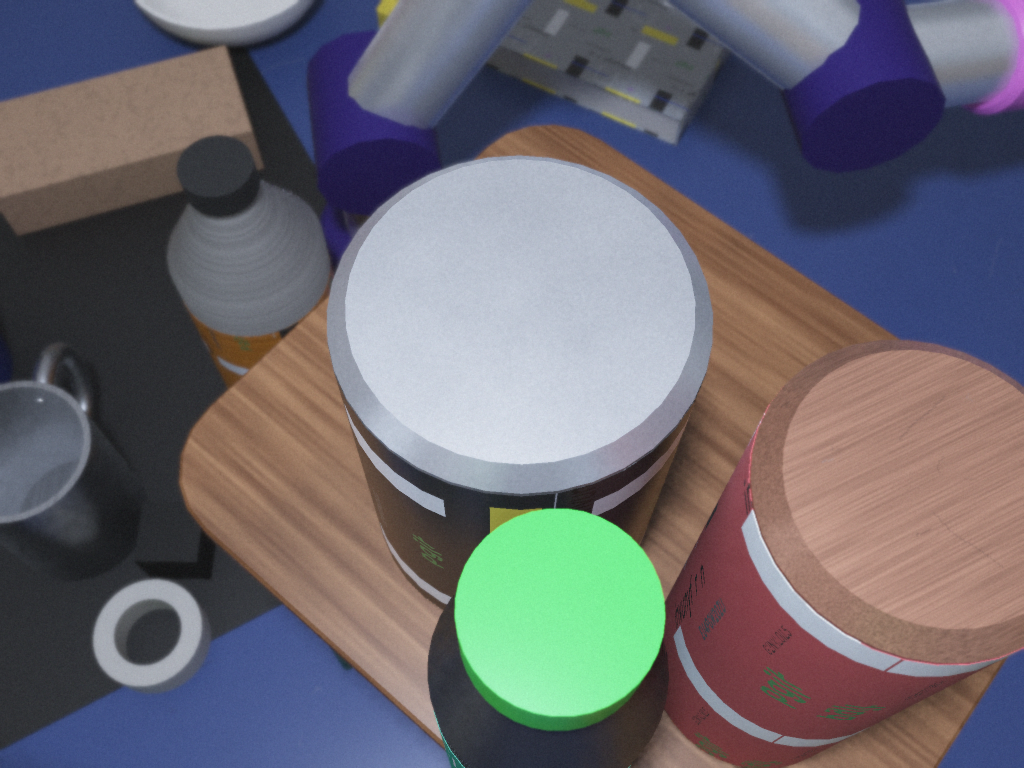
The estimated distance from pixel (99, 84) to the bottle @ (551, 648) is 59.0 centimetres.
In this image, the depth of the can @ (853, 555) is roughly 16.1 centimetres.
The bottle @ (551, 648) lies at roughly 15.4 centimetres from the camera.
Pixel (470, 289) lies at roughly 20.8 centimetres from the camera.
Along the camera's viewing axis, pixel (681, 253) is 21.2 centimetres out.
